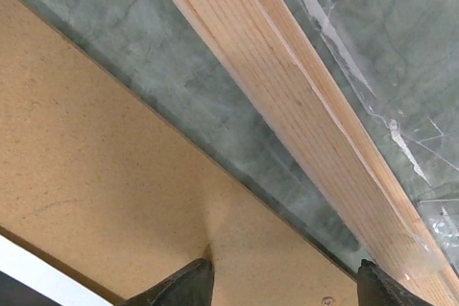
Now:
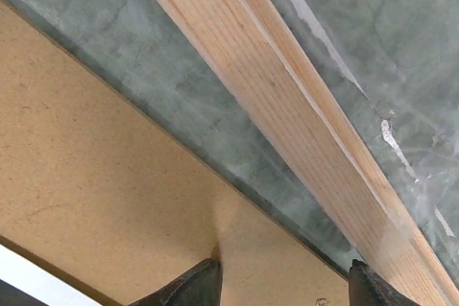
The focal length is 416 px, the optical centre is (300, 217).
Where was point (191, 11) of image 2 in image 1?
[202, 9]
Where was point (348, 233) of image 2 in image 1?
[358, 233]
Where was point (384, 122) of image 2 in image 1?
[392, 122]
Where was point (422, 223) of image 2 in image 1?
[429, 224]
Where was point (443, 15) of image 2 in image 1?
[453, 15]
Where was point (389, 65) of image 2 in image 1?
[398, 65]
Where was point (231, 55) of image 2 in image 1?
[242, 52]
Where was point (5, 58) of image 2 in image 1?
[16, 54]
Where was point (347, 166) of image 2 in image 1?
[355, 165]
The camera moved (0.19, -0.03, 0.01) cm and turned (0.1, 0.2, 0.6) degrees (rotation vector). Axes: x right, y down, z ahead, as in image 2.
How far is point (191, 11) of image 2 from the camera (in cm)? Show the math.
Match in image 1: (202, 9)
Lens distortion: small
Without the rotation = (202, 9) rotated by (-0.1, -0.2, -0.6) degrees = (198, 11)
Disparity in x = 198 - 191 = 7 px, too small to triangulate
Estimated depth: about 10.9 cm
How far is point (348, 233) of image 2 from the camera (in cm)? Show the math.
Match in image 1: (358, 233)
Lens distortion: small
Without the rotation = (358, 233) rotated by (-0.1, -0.2, -0.6) degrees = (357, 233)
Disparity in x = 357 - 348 = 9 px, too small to triangulate
Estimated depth: about 15.3 cm
